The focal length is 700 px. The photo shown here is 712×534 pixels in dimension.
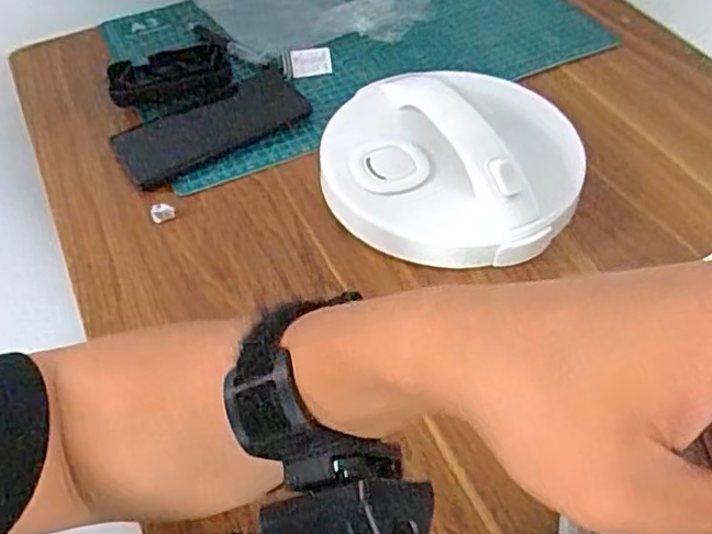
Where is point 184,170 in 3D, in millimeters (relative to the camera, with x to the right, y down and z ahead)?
(-143, -80, 580)

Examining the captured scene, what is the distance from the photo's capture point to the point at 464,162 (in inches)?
19.60

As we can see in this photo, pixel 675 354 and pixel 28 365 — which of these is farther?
pixel 28 365

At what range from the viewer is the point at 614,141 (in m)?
0.60

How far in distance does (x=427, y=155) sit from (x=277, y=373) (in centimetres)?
31.5

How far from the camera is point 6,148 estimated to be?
83.8cm

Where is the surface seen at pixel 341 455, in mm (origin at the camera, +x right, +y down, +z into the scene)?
(-5, 68, 252)

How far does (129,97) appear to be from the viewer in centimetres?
62.6

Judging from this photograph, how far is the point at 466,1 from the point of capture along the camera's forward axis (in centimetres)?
69.5

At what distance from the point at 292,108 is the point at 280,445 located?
41.8 cm

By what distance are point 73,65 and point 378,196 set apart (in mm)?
354

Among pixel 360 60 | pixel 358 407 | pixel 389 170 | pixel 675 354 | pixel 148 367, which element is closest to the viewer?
pixel 675 354

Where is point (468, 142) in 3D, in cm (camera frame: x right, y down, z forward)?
(8.1, -9.0, 50.5)

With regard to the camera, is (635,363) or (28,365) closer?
(635,363)

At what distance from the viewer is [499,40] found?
67.5 cm

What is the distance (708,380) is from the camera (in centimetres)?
15.9

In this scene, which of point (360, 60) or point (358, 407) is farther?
point (360, 60)

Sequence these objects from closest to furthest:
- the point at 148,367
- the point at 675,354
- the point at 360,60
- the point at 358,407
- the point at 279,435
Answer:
the point at 675,354 → the point at 358,407 → the point at 279,435 → the point at 148,367 → the point at 360,60

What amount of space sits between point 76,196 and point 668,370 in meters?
0.52

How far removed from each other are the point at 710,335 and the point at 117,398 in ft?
0.74

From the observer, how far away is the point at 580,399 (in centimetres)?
16.9

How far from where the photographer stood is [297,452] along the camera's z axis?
25.7cm

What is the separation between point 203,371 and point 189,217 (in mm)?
291
